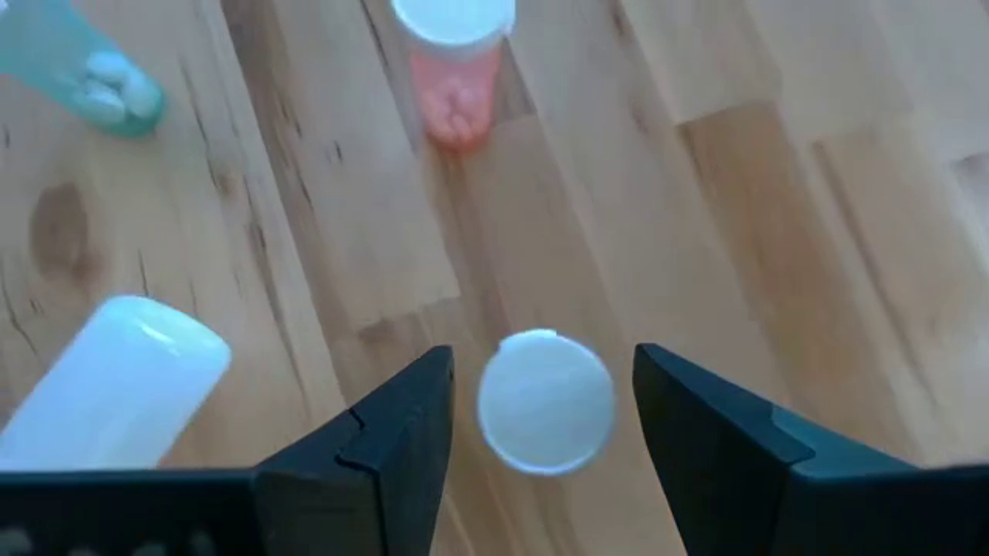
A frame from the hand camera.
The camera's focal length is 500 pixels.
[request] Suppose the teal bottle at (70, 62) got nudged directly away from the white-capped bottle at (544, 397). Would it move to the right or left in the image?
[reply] left
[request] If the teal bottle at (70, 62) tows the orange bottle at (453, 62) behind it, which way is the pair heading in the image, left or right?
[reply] left
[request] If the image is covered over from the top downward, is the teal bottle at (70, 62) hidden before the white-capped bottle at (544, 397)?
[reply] yes
